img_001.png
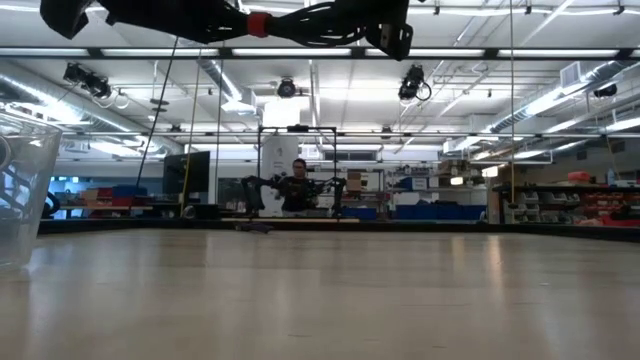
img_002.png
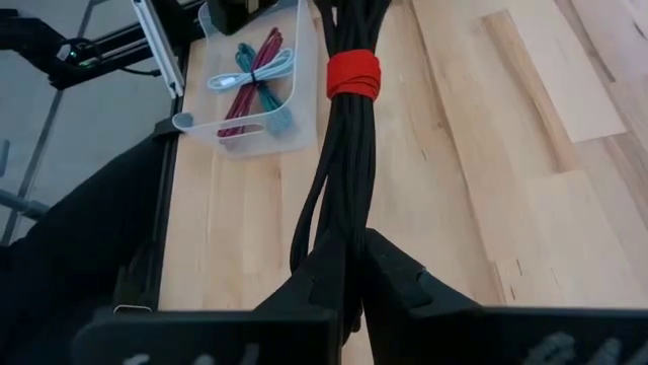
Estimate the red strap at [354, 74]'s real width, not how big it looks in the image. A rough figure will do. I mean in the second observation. Roughly 2 centimeters.
